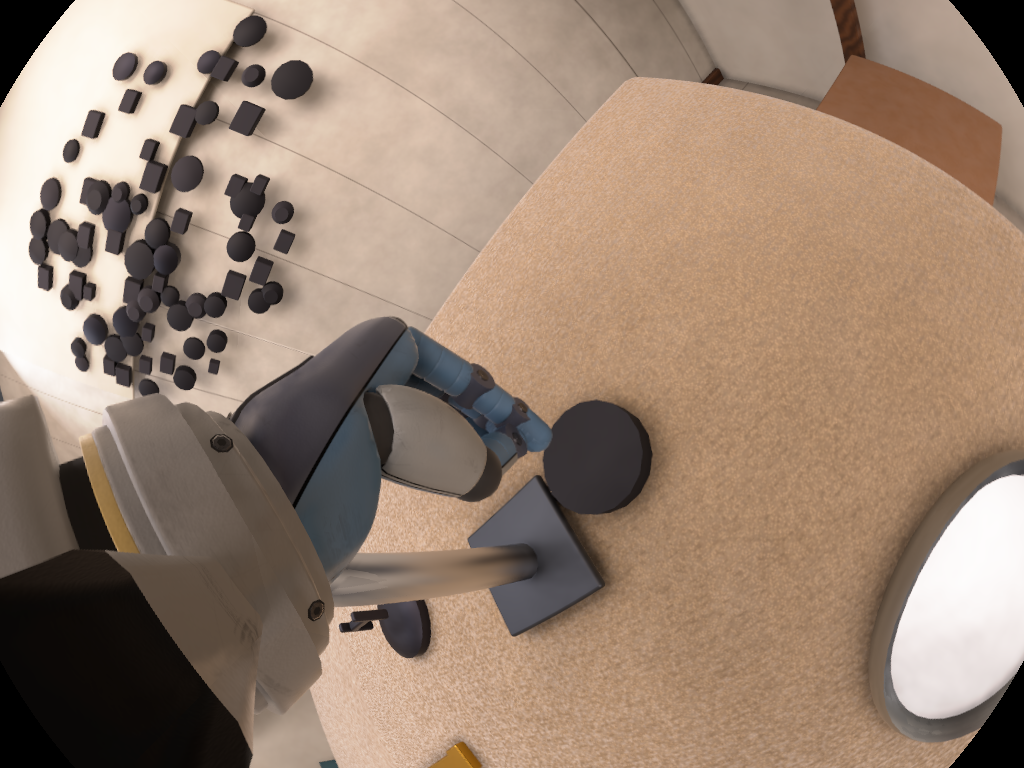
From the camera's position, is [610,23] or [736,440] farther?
[610,23]

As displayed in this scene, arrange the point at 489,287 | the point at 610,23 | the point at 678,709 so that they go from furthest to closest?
the point at 610,23 → the point at 489,287 → the point at 678,709

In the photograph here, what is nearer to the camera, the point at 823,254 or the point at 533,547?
the point at 823,254

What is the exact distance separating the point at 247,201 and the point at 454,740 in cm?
112.5

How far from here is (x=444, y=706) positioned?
27.4 centimetres

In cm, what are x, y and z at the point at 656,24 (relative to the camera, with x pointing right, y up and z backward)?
(51.9, 129.1, -70.1)

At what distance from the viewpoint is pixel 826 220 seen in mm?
153

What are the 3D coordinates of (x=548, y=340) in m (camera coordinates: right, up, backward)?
(0.032, 0.039, -0.308)

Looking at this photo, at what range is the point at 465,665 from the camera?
273mm

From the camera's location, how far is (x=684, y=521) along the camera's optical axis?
19.0cm

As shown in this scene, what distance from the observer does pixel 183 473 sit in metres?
0.030

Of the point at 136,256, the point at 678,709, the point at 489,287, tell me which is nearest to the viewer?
the point at 678,709

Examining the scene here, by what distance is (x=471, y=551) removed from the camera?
0.208m

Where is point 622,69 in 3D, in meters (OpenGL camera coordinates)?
(0.381, 1.083, -0.821)

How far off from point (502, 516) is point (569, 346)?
0.496ft

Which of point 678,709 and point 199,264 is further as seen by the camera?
point 199,264

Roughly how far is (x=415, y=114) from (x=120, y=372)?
126.5 centimetres

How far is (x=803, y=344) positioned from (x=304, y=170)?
1078mm

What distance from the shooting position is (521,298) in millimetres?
348

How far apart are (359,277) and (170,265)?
0.610m

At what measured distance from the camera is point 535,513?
0.822 feet

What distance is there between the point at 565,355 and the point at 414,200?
2.911ft

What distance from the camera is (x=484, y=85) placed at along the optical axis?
2.458 ft
